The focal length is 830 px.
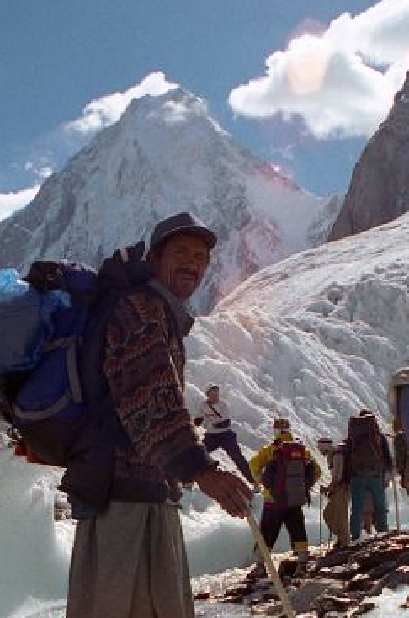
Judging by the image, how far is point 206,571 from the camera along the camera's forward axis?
11959 mm

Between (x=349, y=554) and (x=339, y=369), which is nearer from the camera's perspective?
(x=349, y=554)

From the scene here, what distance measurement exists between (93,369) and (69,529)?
7536 millimetres

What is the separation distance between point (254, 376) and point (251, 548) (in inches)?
351

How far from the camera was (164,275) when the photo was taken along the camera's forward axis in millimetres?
3098

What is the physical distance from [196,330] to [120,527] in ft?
63.3

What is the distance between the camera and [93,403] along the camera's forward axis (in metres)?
2.84

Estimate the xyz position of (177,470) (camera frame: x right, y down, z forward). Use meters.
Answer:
(-0.09, 0.52, 2.62)

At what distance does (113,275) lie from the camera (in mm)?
2929

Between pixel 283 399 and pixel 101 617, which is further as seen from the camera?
pixel 283 399

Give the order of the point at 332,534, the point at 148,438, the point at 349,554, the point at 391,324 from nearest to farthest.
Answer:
the point at 148,438, the point at 349,554, the point at 332,534, the point at 391,324

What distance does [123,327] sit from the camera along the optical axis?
279 centimetres

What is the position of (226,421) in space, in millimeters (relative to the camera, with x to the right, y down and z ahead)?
(103, 530, 3870)

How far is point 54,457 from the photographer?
2.86 metres

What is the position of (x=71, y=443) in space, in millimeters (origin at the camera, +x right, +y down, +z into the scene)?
(-460, 463, 2825)

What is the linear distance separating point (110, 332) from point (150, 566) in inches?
33.0

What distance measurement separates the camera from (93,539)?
2851 millimetres

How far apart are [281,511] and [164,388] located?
818 centimetres

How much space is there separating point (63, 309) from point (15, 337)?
21 cm

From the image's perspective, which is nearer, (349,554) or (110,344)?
(110,344)

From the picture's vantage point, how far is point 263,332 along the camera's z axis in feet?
75.2

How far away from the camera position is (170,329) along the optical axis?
2.91 meters

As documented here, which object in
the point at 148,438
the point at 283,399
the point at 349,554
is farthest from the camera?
the point at 283,399
